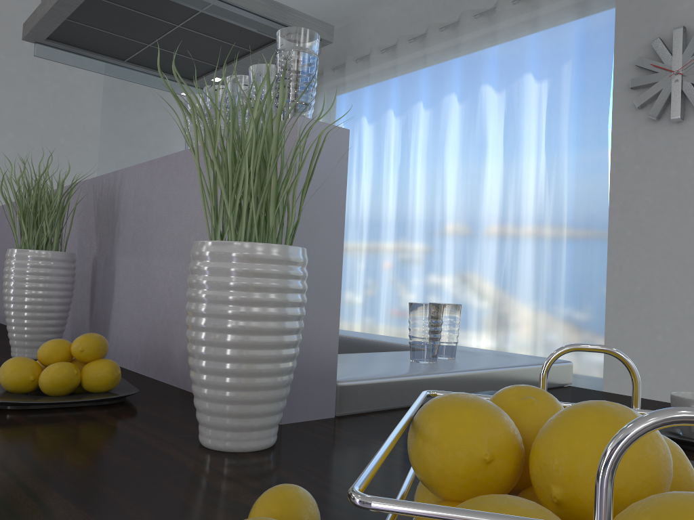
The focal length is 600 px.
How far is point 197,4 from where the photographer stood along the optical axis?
204 cm

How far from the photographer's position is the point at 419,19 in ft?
16.1

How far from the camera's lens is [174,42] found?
2.53 metres

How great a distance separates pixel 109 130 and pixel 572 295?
3.76 m

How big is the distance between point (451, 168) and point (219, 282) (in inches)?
155

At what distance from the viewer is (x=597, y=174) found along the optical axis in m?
3.59

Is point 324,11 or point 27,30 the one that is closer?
point 27,30

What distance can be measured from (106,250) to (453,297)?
10.4 ft

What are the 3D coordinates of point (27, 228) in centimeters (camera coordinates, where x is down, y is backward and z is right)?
(-7, -139, -74)

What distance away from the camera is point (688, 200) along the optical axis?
3.14 m

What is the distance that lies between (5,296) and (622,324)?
3.07 m

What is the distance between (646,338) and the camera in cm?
325

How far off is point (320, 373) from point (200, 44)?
2035 millimetres

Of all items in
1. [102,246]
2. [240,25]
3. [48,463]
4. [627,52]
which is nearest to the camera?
[48,463]

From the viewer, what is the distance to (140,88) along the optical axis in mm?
5072

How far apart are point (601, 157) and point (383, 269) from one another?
1955 mm

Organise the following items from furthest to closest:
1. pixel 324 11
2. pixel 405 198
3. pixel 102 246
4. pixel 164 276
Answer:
1. pixel 324 11
2. pixel 405 198
3. pixel 102 246
4. pixel 164 276

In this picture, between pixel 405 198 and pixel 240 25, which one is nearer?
pixel 240 25

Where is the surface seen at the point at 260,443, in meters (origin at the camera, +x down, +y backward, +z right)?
(0.22, -0.71, -0.10)

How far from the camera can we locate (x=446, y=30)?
461 centimetres

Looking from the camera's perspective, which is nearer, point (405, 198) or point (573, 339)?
point (573, 339)

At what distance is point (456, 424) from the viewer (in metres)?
0.26

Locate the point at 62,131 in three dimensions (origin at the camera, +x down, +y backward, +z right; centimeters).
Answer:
(-83, -385, -182)
